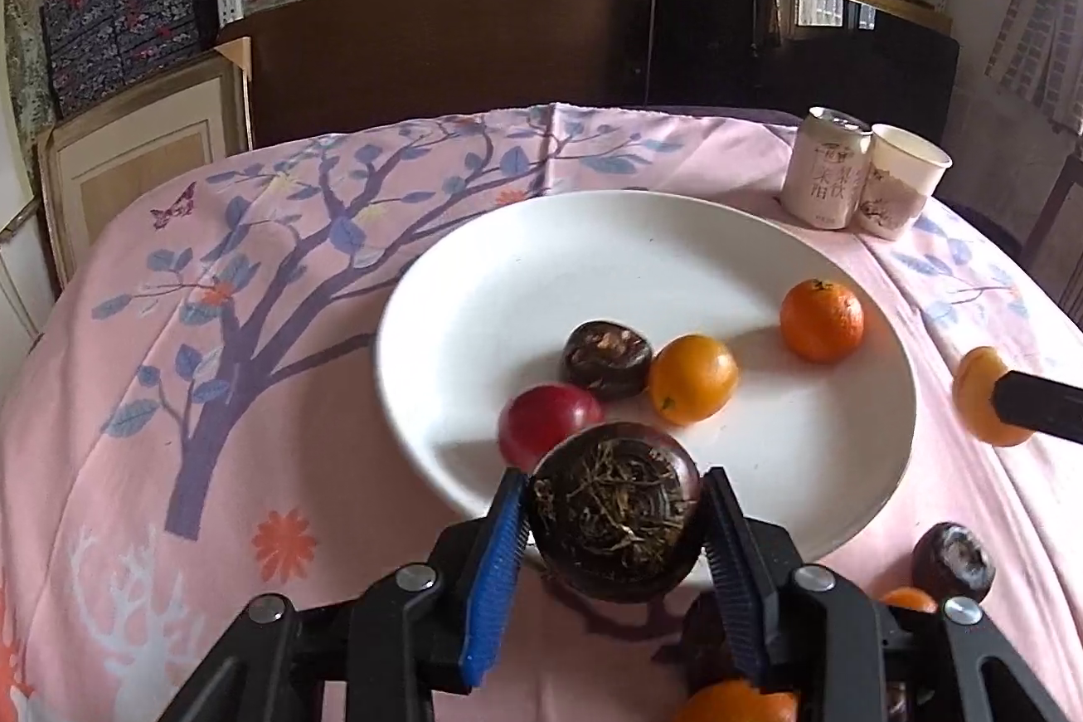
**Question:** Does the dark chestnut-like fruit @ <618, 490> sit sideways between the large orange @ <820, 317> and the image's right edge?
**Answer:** No.

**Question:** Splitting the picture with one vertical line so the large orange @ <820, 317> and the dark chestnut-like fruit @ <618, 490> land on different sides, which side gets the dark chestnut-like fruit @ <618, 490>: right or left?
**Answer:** Left.

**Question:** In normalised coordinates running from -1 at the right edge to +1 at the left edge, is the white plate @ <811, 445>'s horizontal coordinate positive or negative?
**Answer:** Negative.

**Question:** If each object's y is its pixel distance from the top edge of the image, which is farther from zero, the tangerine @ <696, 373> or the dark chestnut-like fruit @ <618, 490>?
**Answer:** The dark chestnut-like fruit.

